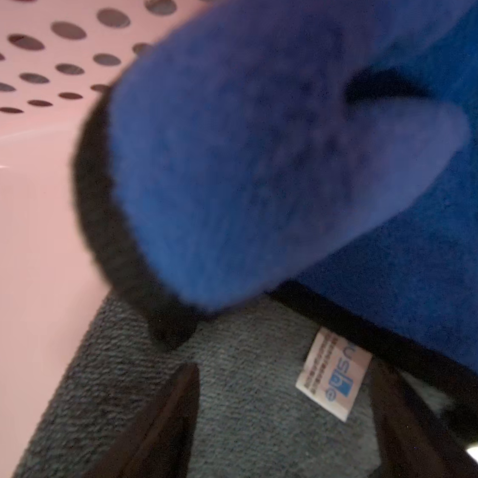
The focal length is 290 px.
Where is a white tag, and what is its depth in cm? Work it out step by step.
Pixel: (329, 381)
Opposite edges: (306, 360), (359, 387)
Apparent size = √((359 − 306)² + (387 − 360)²) = 59 px
Physical size ≈ 2.1 cm
Depth = focal length × physical size / apparent size = 290 × 2.1 / 59 = 10.3 cm
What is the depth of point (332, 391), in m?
0.107
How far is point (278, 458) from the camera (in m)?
0.111
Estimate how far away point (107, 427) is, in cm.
8.9
